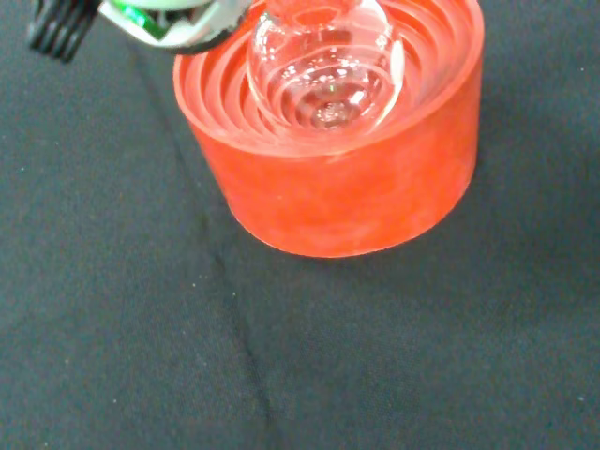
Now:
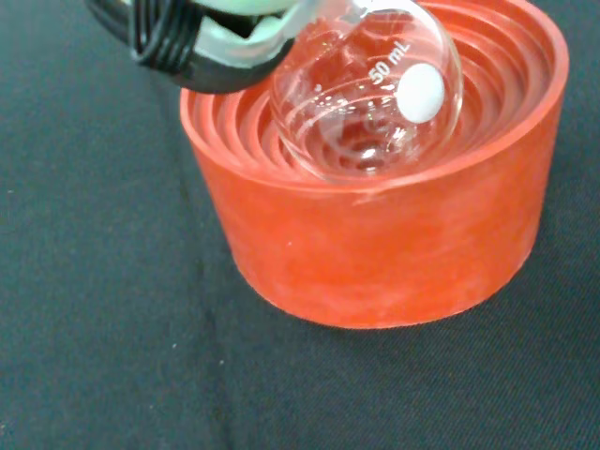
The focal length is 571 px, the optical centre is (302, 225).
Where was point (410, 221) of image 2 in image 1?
[370, 172]
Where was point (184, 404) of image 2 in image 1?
[209, 328]
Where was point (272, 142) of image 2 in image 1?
[252, 111]
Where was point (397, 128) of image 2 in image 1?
[355, 92]
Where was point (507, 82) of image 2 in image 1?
[440, 48]
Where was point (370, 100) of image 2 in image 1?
[329, 71]
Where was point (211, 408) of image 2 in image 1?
[231, 328]
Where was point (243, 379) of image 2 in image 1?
[252, 304]
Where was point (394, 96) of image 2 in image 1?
[347, 68]
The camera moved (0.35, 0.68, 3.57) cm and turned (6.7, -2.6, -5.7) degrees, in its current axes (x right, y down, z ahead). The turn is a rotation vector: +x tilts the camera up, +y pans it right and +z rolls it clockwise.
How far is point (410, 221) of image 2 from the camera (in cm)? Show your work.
Match in image 1: (370, 172)
Lens distortion: small
With the camera's turn undone = (370, 172) rotated by (-6.7, 2.6, 5.7) degrees = (398, 247)
Shift in y = 247 - 221 = 26 px
Pixels from centre = 247 - 225 = 22 px
Depth = (focal length * move down - pixels from centre * move ahead) / shift = (571 * 0.68 - 22 * 3.57) / 26 = (388.28 - 78.54) / 26 = 309.74 / 26 = 11.9 cm
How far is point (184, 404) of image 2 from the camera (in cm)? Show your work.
Match in image 1: (209, 328)
Lens distortion: small
With the camera's turn undone = (209, 328) rotated by (-6.7, 2.6, 5.7) degrees = (220, 389)
Shift in x = 220 - 184 = 36 px
Pixels from centre = 220 - 302 = -82 px
Depth = (focal length * move right - pixels from centre * move ahead) / shift = (571 * 0.35 - (-82) * 3.57) / 36 = (199.85 - (-292.74)) / 36 = 492.59 / 36 = 13.7 cm
